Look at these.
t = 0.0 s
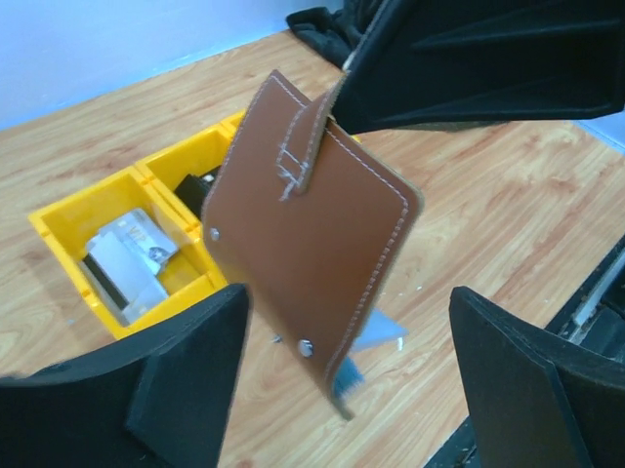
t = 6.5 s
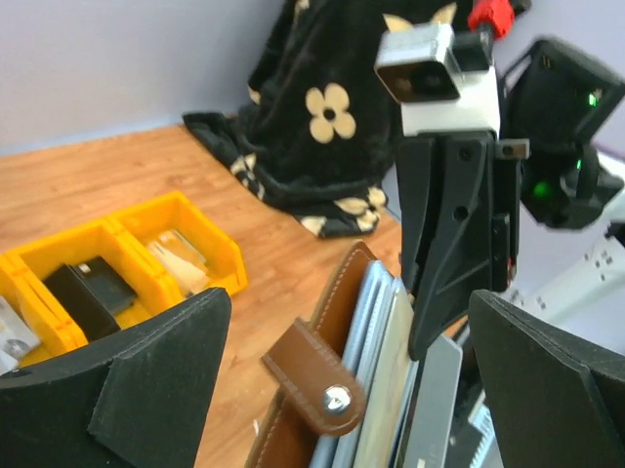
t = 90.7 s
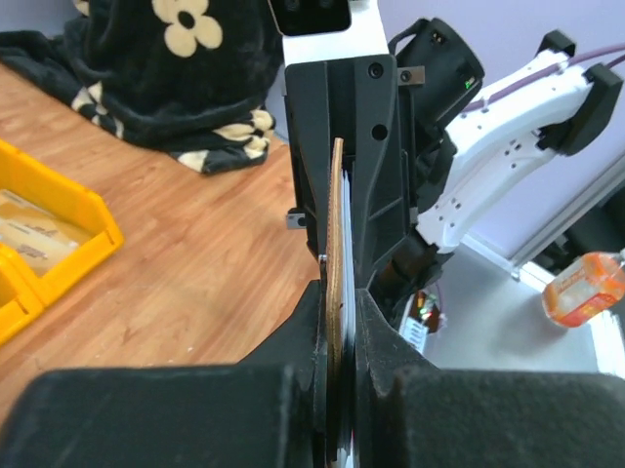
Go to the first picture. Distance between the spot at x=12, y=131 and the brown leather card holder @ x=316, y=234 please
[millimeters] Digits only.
676

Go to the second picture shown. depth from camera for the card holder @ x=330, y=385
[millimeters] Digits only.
142

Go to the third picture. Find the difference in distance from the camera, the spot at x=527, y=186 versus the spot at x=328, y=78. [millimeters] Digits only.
600

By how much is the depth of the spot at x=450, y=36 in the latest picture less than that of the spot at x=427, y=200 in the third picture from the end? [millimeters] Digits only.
327

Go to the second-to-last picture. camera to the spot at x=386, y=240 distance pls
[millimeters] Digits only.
892

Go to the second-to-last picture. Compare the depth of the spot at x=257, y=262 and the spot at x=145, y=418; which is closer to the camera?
spot at x=145, y=418

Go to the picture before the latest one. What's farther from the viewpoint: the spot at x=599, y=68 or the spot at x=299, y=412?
spot at x=599, y=68

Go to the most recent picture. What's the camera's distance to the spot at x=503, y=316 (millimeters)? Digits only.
781

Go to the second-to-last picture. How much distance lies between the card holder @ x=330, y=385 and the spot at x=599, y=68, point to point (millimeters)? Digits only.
259

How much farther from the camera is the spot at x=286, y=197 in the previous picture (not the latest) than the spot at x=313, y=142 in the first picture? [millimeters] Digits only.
686

